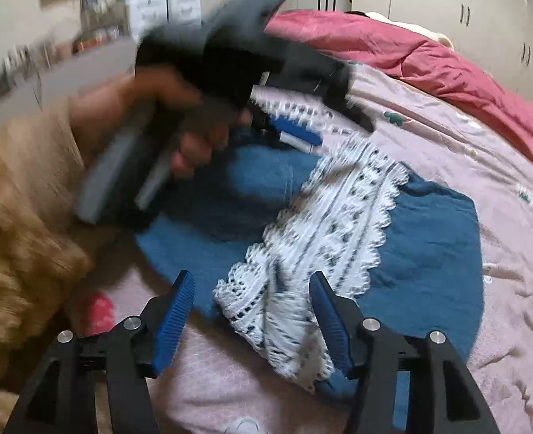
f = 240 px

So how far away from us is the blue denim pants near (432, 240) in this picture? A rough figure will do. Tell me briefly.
I'd estimate 17 cm.
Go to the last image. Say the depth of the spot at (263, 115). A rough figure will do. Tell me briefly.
About 21 cm from the camera.
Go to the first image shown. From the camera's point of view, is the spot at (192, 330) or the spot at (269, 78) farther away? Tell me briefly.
It's the spot at (192, 330).
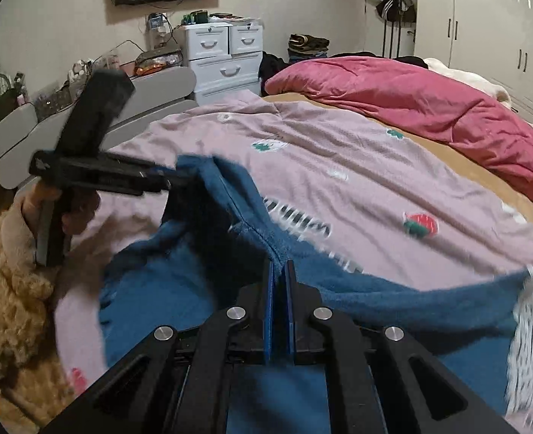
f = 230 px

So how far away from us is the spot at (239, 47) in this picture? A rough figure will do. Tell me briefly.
115 cm from the camera.
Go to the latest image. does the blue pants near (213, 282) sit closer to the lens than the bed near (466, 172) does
Yes
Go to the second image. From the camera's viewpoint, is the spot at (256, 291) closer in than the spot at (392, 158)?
Yes
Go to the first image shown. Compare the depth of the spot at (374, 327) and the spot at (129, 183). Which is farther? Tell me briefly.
Farther: the spot at (129, 183)
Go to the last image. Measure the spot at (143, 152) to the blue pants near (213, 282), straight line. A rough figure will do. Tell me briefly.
I get 38 cm.
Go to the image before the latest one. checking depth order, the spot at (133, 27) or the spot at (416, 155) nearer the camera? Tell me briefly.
That would be the spot at (416, 155).
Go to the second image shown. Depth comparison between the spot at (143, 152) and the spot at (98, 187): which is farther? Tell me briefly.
The spot at (143, 152), it's more distant.
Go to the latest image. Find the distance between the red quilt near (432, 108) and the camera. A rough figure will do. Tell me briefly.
I'd estimate 48 cm.
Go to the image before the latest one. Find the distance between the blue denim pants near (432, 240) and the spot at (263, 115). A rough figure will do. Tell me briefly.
19 cm
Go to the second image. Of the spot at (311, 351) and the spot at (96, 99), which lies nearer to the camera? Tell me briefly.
That would be the spot at (311, 351).
